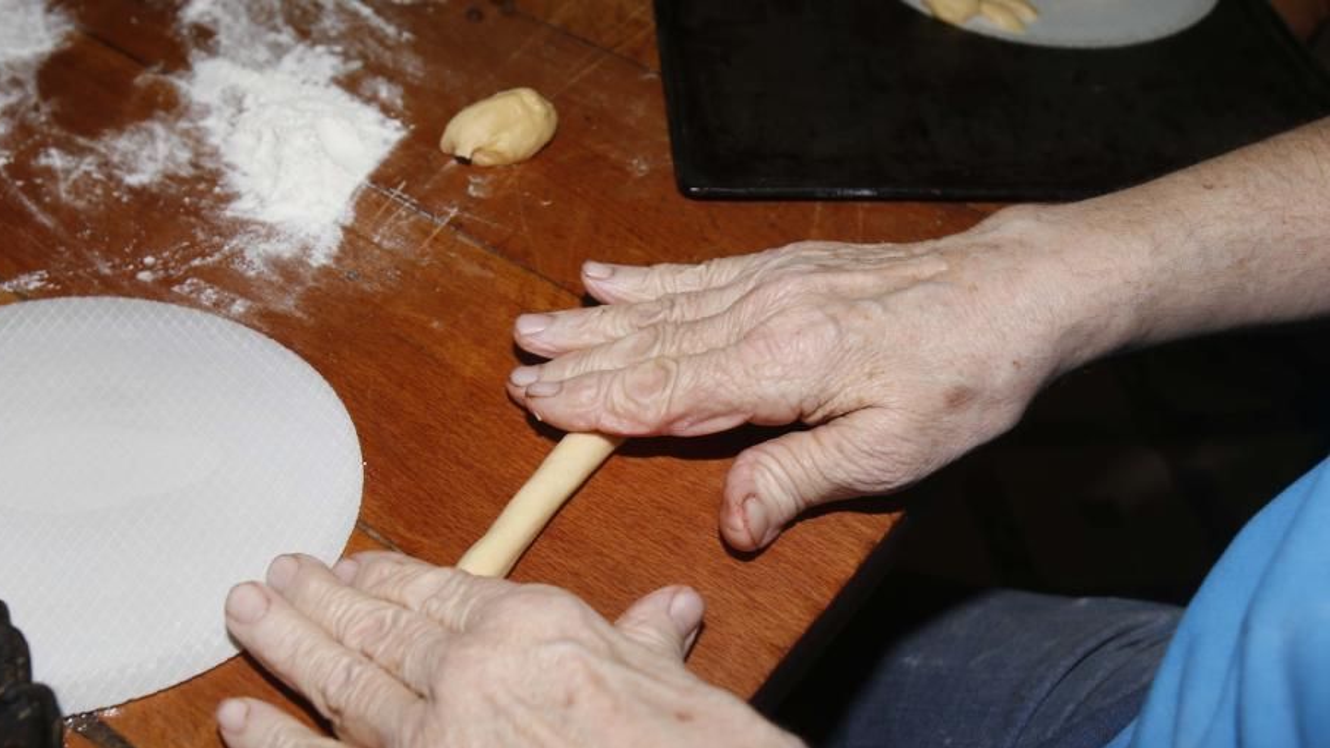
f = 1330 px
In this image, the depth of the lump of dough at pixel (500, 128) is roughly 48.5 cm.
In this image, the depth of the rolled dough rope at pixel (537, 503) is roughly 39.6 cm.
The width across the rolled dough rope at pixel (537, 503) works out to 1.3 cm.
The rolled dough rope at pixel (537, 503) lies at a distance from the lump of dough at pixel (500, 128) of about 16.4 cm.
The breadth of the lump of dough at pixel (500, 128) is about 2.5 cm.
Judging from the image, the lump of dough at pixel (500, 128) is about 4.4 cm long.
